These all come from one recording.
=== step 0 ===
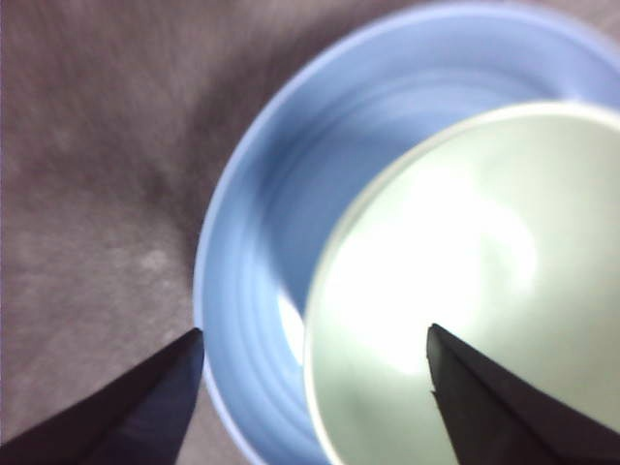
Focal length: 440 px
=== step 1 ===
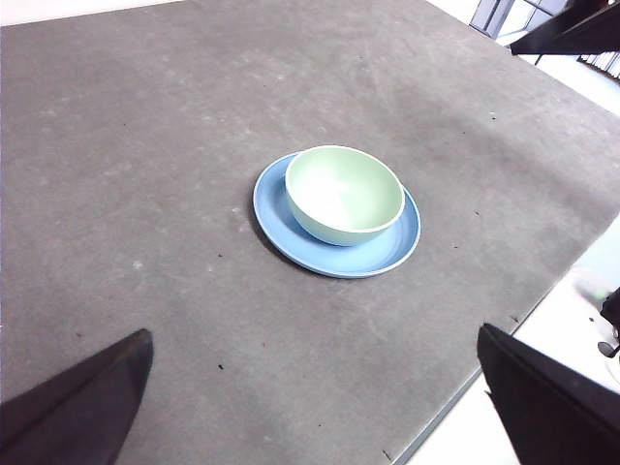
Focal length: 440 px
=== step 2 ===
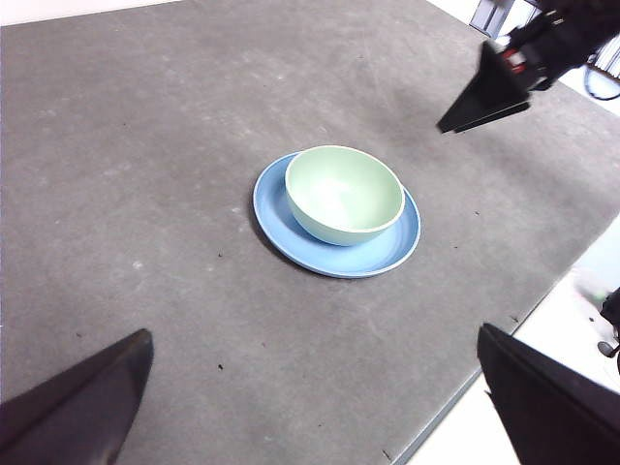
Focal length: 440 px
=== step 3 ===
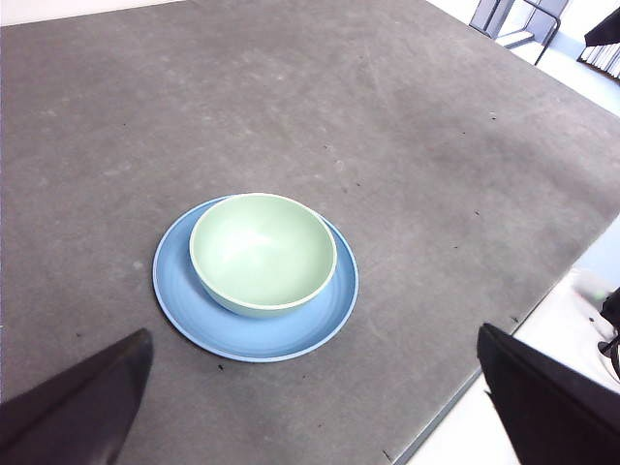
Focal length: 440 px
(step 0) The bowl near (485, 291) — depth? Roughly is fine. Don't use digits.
Eight inches
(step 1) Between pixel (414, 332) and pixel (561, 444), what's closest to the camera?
Pixel (561, 444)
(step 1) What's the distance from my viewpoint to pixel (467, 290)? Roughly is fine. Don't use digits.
Twenty inches
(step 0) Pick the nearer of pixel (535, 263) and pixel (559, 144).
Pixel (559, 144)
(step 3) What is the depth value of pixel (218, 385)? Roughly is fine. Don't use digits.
Fifteen inches
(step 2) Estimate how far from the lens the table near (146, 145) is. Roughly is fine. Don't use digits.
Twenty-two inches
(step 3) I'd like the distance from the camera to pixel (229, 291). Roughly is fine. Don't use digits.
Seventeen inches
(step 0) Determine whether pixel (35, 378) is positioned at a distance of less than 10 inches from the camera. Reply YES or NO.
YES
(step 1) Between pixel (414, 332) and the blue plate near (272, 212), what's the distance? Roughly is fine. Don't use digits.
Eight inches
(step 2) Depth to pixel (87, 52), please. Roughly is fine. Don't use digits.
Twenty-six inches
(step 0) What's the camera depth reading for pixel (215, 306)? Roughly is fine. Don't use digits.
Six inches
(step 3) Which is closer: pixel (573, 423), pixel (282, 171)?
Pixel (573, 423)
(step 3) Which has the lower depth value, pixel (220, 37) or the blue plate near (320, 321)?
The blue plate near (320, 321)
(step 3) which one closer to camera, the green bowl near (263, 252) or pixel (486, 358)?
Pixel (486, 358)
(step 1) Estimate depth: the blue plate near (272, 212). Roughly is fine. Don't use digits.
Twenty inches
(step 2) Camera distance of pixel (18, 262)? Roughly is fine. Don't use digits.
Sixteen inches
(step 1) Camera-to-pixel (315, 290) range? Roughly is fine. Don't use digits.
Eighteen inches
